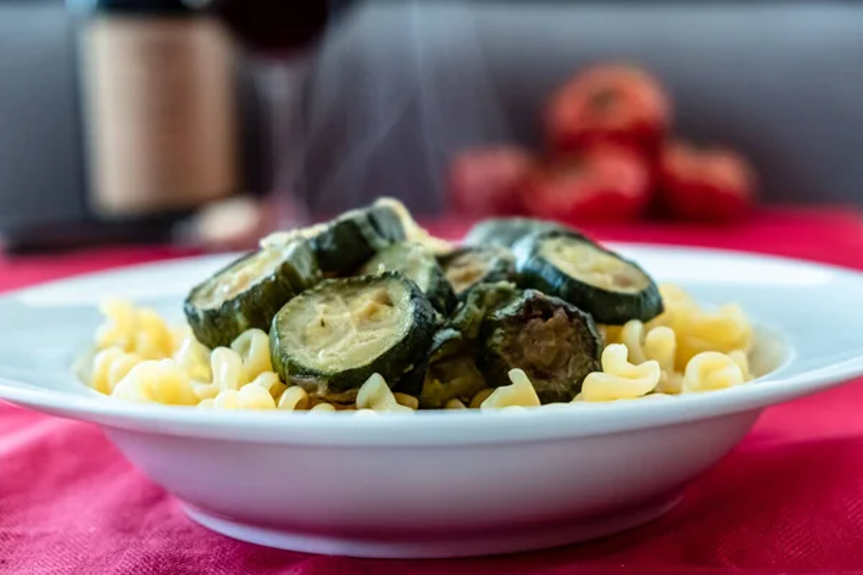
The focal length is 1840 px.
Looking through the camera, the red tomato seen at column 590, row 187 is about 0.953m away.
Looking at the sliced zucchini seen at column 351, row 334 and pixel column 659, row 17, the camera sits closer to the sliced zucchini seen at column 351, row 334.
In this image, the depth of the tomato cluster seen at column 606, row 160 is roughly 0.978m.
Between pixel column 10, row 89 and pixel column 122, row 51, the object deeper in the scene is pixel column 10, row 89.
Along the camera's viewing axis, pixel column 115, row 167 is 0.992m out.
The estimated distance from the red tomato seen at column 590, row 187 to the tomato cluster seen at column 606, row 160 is 0.031m.
